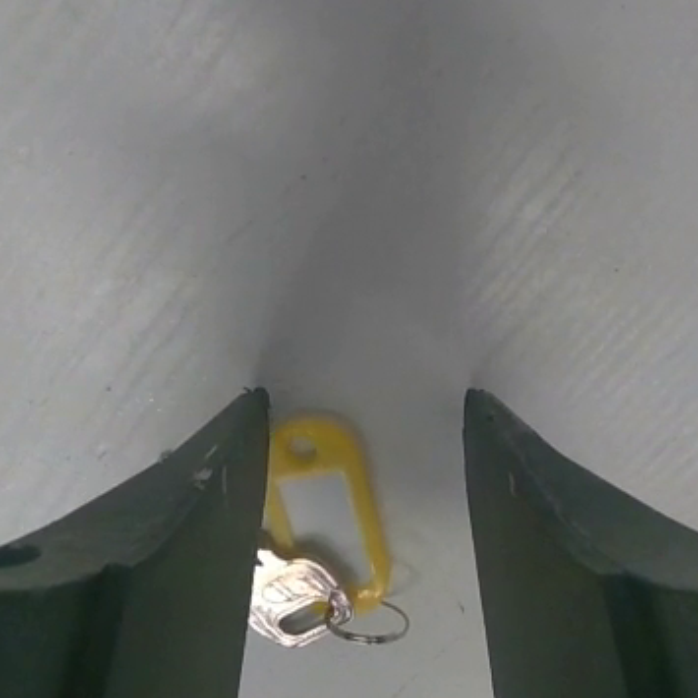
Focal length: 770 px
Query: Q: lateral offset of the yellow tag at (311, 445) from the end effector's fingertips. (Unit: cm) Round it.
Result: I'd say 1 cm left.
